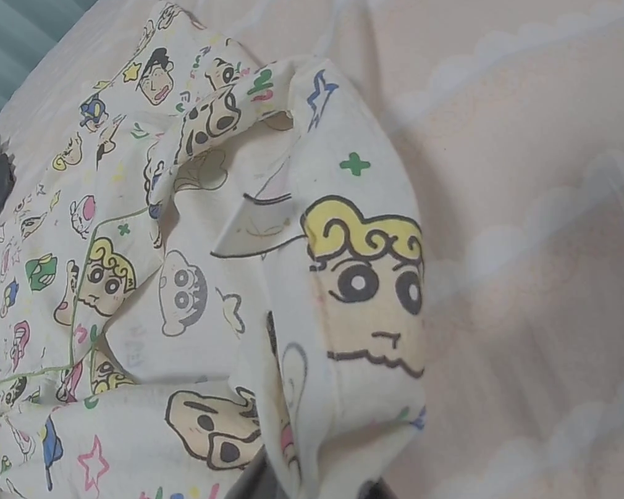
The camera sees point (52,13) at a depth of 89.3 centimetres.
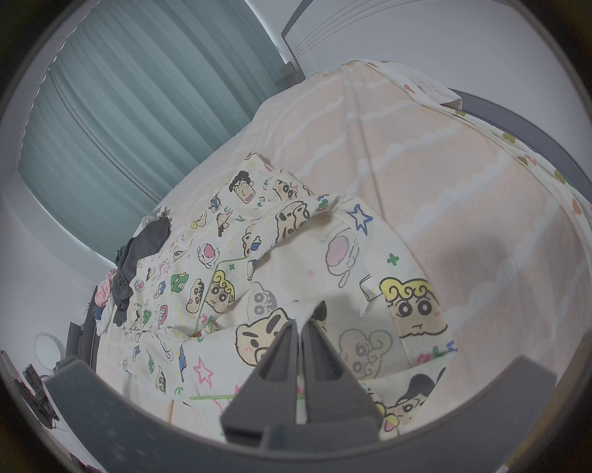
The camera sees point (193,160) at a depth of 122.1 centimetres.
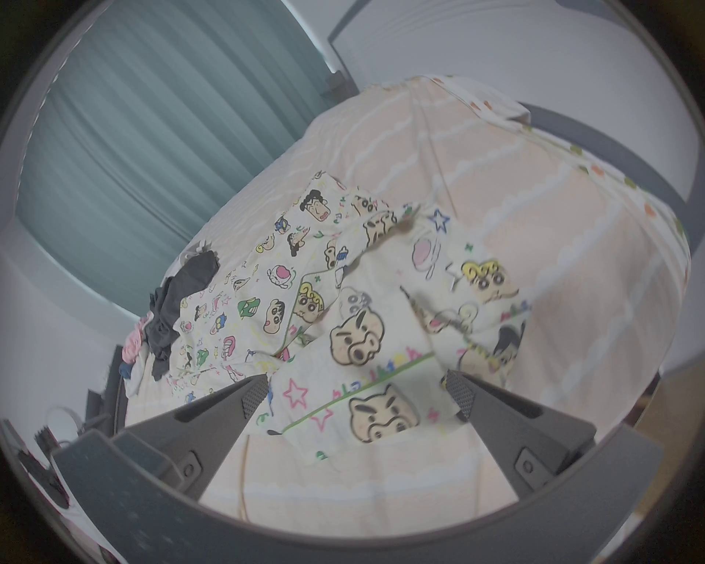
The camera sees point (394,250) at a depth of 19.9 centimetres.
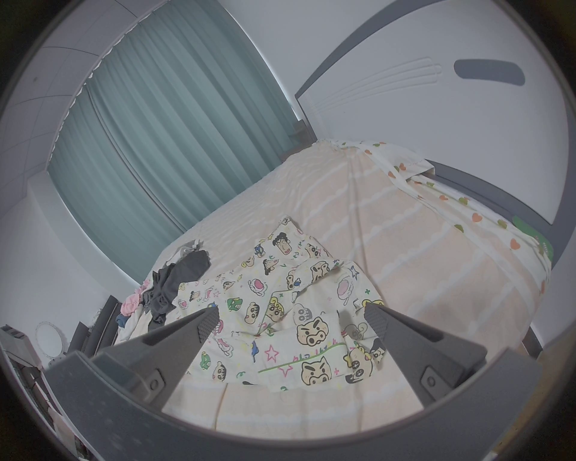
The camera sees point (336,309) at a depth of 23.7 centimetres.
